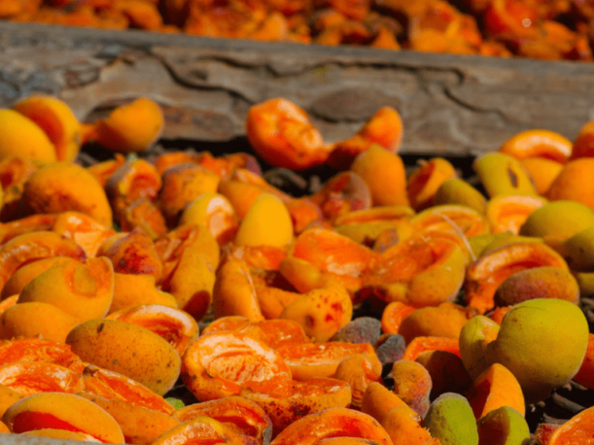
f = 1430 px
[request] Tell me if the green unripe apricot near x=541, y=345 is wider than 51mm.
(A) No (B) Yes
[reply] A
[request] how long is the yellow apricot near x=127, y=352
(A) 41mm (B) 22mm
[reply] A
